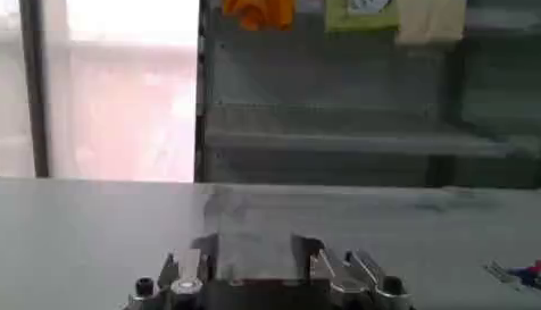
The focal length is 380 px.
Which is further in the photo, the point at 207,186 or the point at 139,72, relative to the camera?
the point at 139,72

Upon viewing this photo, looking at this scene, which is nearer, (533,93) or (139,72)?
(533,93)

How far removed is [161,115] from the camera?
1.533 meters

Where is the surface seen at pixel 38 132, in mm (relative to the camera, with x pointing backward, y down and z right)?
(-1497, -97, -988)

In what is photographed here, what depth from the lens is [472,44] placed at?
135.1cm

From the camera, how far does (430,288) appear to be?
1.053 ft

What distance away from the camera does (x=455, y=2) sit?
3.358ft

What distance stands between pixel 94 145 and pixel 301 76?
91.8 centimetres

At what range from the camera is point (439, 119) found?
1432 mm

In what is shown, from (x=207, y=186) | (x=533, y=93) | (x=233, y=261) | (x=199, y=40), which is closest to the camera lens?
(x=233, y=261)

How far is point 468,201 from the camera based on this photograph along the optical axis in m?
0.521

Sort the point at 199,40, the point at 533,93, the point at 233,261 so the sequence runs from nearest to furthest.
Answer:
1. the point at 233,261
2. the point at 533,93
3. the point at 199,40

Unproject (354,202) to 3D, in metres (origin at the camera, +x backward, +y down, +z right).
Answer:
(-0.483, 0.060, 0.103)

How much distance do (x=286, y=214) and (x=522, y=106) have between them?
103.3 centimetres

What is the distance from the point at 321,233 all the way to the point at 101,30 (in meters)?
1.383

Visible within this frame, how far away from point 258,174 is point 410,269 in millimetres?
1095

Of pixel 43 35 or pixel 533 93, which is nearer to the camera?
pixel 533 93

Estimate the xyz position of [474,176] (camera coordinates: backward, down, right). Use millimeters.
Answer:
(-1327, 72, 680)

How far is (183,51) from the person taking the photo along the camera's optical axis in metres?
1.468

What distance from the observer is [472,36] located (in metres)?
1.345

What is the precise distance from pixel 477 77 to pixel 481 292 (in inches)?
46.94

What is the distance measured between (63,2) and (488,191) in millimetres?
1534

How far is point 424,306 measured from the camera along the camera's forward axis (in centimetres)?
29.8
